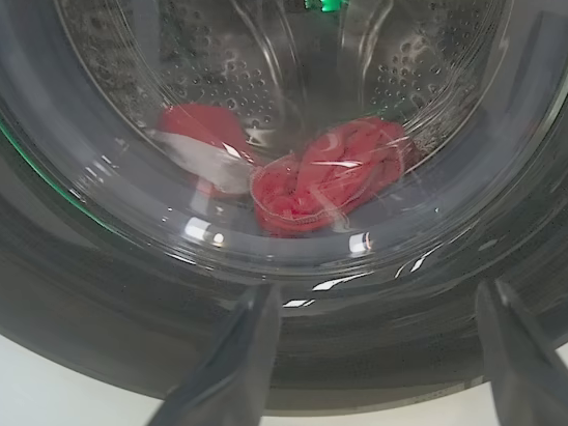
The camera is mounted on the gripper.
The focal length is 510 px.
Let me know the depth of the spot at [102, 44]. about 13.4in
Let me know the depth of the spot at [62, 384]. about 15.6in
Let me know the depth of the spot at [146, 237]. about 12.8in
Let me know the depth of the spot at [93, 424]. about 16.6in
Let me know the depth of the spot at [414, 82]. about 12.8in
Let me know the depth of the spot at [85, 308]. about 12.4in
